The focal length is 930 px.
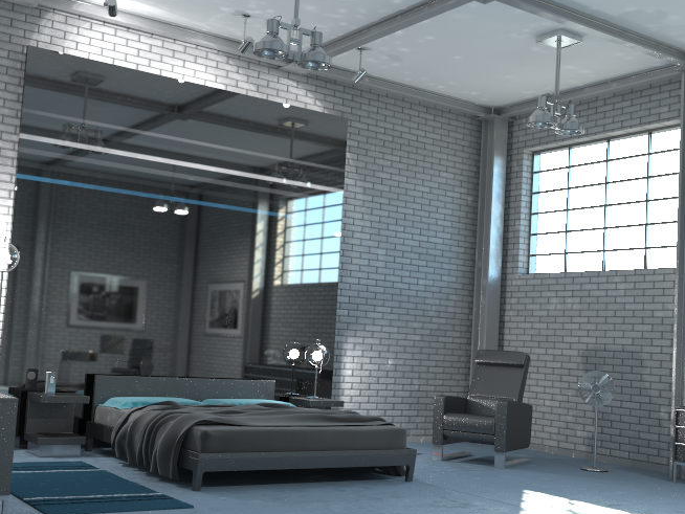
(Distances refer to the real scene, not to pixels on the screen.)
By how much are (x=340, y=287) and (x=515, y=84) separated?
9.59 feet

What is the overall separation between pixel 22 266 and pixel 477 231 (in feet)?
17.6

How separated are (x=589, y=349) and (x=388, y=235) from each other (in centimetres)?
253

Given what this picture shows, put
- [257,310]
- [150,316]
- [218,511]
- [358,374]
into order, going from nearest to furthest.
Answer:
[218,511] < [150,316] < [257,310] < [358,374]

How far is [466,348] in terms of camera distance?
36.3ft

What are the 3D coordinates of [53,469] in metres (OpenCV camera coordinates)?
(-2.13, 1.57, 6.87)

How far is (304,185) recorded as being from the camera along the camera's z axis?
382 inches

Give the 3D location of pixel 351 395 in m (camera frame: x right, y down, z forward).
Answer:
(0.10, 1.51, 10.09)

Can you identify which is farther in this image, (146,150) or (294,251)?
(294,251)

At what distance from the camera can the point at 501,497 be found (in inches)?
268

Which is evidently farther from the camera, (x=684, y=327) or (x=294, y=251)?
(x=294, y=251)

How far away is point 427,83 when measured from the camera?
10310mm

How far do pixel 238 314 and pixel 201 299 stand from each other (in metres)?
0.42

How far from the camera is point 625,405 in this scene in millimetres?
9434

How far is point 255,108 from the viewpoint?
940 centimetres

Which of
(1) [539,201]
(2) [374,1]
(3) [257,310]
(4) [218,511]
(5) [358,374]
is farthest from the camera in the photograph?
(1) [539,201]

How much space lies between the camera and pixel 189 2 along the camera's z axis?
829 centimetres

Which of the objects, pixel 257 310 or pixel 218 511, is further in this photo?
pixel 257 310

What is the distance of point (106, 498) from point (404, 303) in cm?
536

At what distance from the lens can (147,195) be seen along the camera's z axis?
28.6ft

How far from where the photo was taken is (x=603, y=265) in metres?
10.1

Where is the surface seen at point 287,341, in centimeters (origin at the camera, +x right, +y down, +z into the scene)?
(-56, 87, 949)

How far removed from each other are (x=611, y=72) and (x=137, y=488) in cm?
631
